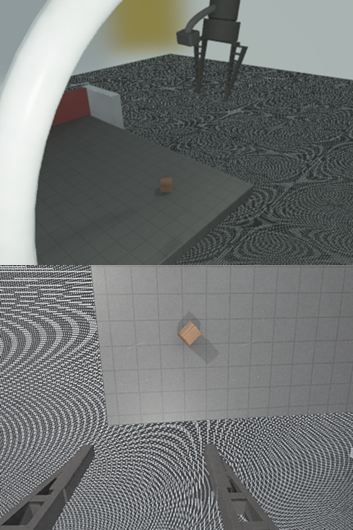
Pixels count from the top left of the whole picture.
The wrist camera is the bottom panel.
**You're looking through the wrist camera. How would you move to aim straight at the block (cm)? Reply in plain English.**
That's 4.5 cm right and 6.9 cm up.

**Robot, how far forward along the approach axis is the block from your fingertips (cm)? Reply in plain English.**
About 21.3 cm, forward only.

